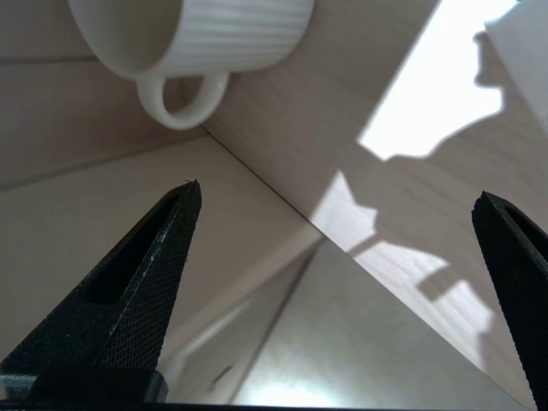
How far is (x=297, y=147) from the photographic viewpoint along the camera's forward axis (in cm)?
25.6

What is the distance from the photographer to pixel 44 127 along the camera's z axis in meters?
0.23

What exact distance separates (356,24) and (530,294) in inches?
6.68

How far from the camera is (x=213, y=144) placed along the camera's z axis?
30.7 centimetres

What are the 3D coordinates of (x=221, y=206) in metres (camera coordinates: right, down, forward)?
(-0.035, 0.001, 0.261)

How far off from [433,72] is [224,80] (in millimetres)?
127

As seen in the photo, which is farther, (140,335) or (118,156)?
(118,156)

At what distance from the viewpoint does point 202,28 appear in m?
0.16

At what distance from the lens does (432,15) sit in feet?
0.58

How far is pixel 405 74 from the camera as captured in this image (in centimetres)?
19.4

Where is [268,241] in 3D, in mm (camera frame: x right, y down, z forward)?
(-3, 24, 251)

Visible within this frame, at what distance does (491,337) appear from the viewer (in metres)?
0.21

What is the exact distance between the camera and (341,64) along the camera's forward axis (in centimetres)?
21.5

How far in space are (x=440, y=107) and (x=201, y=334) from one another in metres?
0.17

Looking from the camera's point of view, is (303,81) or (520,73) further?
(303,81)

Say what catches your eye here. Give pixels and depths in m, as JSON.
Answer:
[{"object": "ribbed white cup", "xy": [198, 35], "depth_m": 0.161}]

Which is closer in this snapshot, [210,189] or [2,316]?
[2,316]

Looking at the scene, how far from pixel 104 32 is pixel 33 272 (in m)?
0.12
